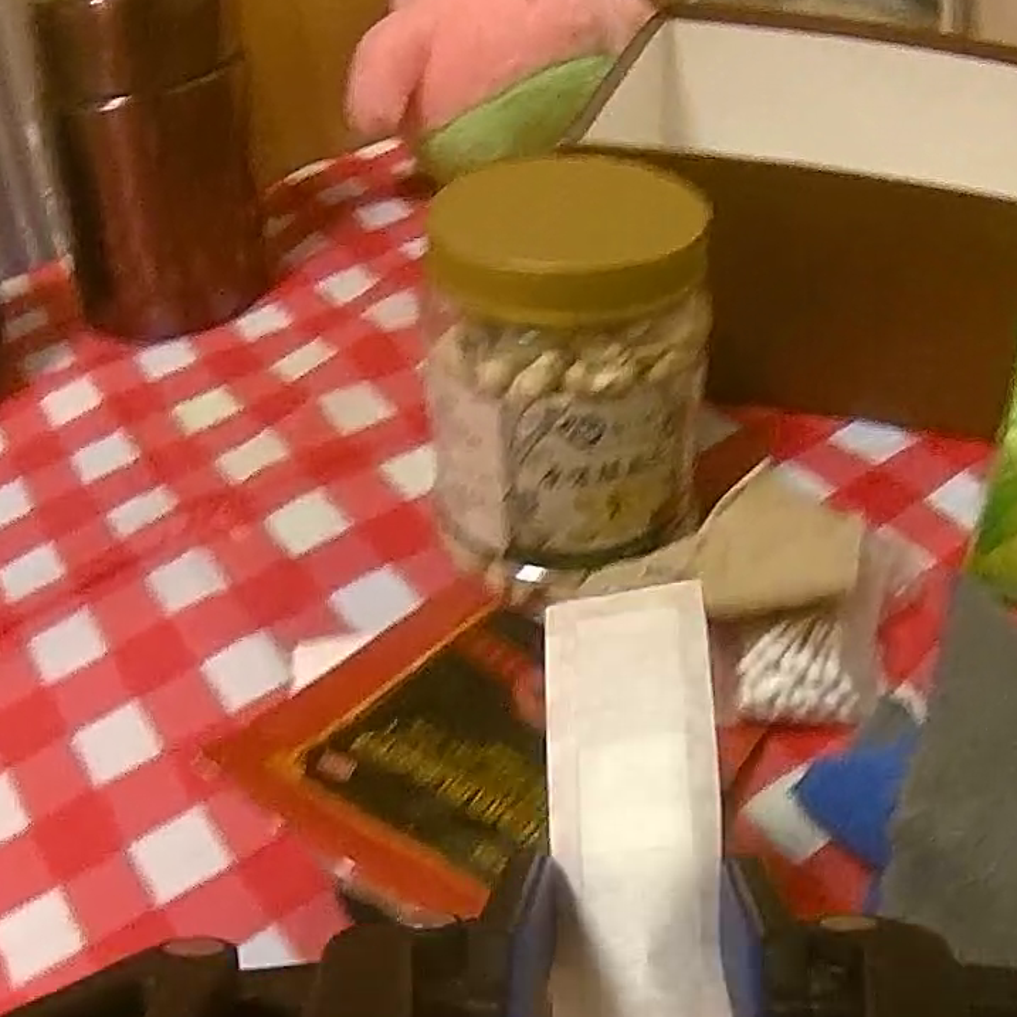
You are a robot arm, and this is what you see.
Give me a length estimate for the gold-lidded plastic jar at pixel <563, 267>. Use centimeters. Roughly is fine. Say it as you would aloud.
Fifteen centimetres.
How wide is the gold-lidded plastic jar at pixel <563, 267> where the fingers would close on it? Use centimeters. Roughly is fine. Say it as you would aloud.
Nine centimetres.
